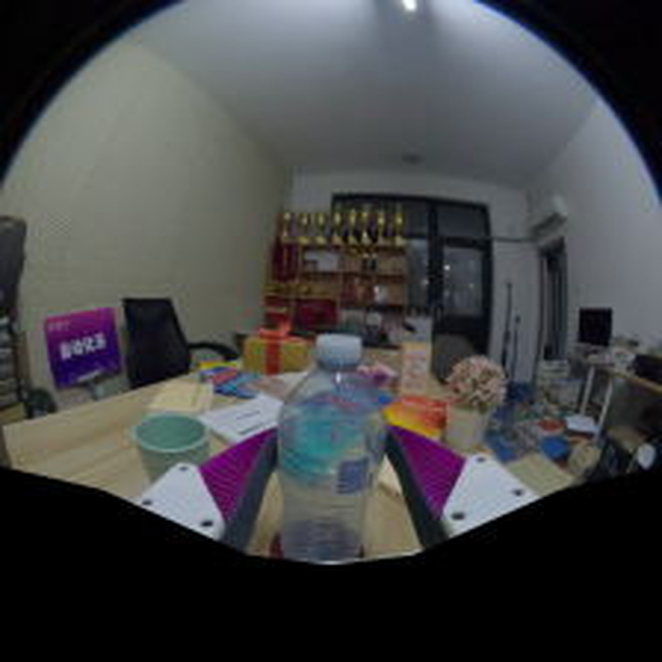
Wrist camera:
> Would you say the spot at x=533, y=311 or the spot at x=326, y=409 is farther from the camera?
the spot at x=533, y=311
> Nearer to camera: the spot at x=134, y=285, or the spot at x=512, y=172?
the spot at x=134, y=285
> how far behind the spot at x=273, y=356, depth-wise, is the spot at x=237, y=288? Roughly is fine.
about 1.9 meters
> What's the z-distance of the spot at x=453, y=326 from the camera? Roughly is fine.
about 3.2 meters
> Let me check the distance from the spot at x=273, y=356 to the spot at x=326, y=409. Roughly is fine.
about 0.7 meters
